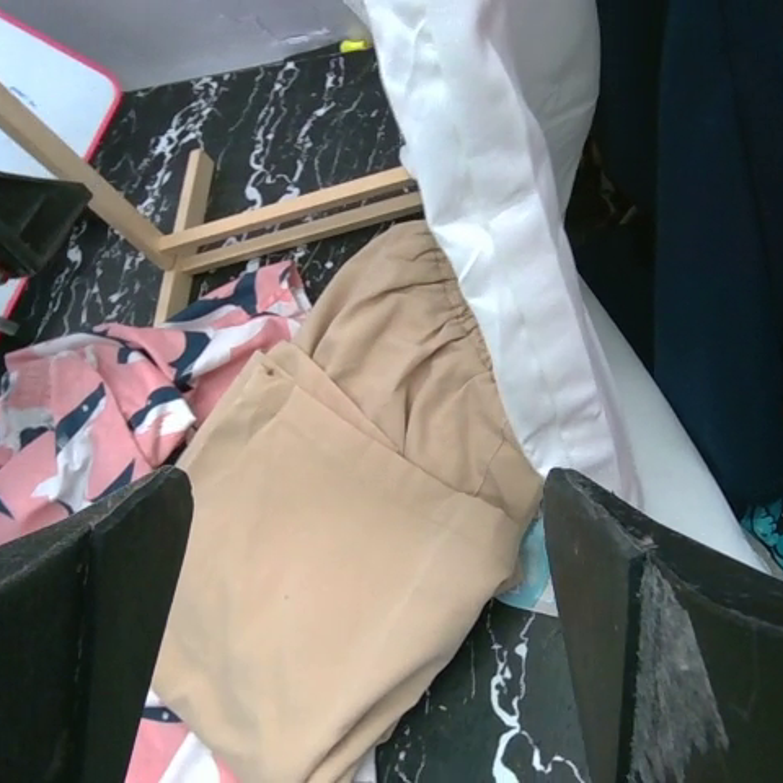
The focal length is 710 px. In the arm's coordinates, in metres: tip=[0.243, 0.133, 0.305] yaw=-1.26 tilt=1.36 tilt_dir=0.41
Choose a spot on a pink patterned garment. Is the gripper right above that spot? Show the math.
Pink patterned garment: pixel (108, 395)
Where the gripper would land: (581, 637)
Gap right in the picture: about -0.331 m
Gap up in the picture: about 0.197 m
Picture right, in the arm's axes = (cos(yaw), sin(yaw)) = (cos(-1.26), sin(-1.26)) = (0.306, -0.952)
Picture up, in the arm's axes = (-sin(yaw), cos(yaw)) = (0.952, 0.306)
Move = gap right * picture right + gap up * picture up = -0.331 * (0.306, -0.952) + 0.197 * (0.952, 0.306) = (0.086, 0.375) m
Target = tip + move = (0.243, 0.133) + (0.086, 0.375) = (0.329, 0.508) m
Distance to move = sqrt(0.086^2 + 0.375^2) = 0.385 m
Lined up (within 0.02 m)? 0.385 >= 0.02, so no
